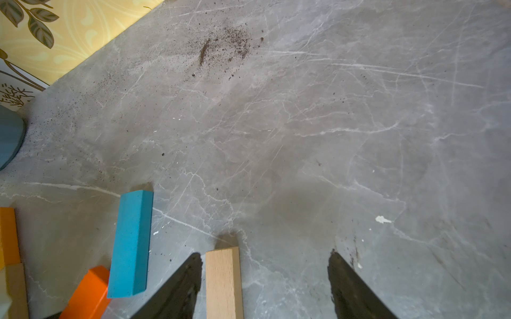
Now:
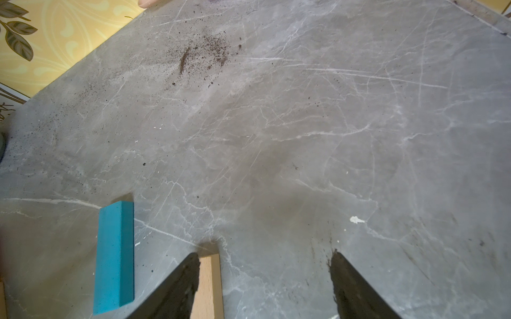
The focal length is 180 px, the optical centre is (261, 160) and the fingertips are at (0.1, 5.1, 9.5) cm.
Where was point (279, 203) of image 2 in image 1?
[301, 199]
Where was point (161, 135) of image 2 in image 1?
[180, 126]
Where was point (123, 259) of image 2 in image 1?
[139, 247]
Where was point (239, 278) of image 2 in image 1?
[259, 272]
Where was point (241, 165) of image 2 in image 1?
[262, 159]
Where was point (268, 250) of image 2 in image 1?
[289, 246]
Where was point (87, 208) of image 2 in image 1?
[106, 195]
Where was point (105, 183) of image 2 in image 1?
[124, 171]
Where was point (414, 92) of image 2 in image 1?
[447, 91]
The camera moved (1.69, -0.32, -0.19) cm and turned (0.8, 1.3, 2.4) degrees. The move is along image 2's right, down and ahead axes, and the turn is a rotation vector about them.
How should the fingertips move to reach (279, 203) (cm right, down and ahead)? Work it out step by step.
Same point in image 1: (301, 199)
Lens distortion: small
Without the rotation = (301, 199) rotated by (-0.8, -1.3, -2.4) degrees = (298, 200)
Parallax in x = 298 − 279 = 19 px
Pixels from centre = 298 − 261 = 37 px
Depth = (focal length × move right − pixels from centre × move ahead) / parallax = (180 × 1.69 − 37 × (-0.19)) / 19 = (304.2 − (-7.03)) / 19 = 311.23 / 19 = 16.4 cm
Right of the camera ≈ 1.6 cm
Down from the camera ≈ 3.6 cm
From the fingertips = (right, down, depth) − fingertips = (1.6, 3.6, 16.4) − (0.1, 5.1, 9.5) = (1.5, -1.5, 6.9) cm
Between the fingers? no
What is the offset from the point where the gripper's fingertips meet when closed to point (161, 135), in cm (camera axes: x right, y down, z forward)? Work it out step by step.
Same point in image 1: (180, 126)
Lens distortion: small
Without the rotation = (180, 126) rotated by (-0.8, -1.3, -2.4) degrees = (174, 132)
Parallax in x = 174 − 161 = 13 px
Pixels from centre = 174 − 261 = -87 px
Depth = (focal length × move right − pixels from centre × move ahead) / parallax = (180 × 1.69 − (-87) × (-0.19)) / 13 = (304.2 − 16.53) / 13 = 287.67 / 13 = 22.1 cm
Right of the camera ≈ -12.3 cm
Down from the camera ≈ -2.9 cm
From the fingertips = (right, down, depth) − fingertips = (-12.3, -2.9, 22.1) − (0.1, 5.1, 9.5) = (-12.4, -8.0, 12.6) cm
Between the fingers? no
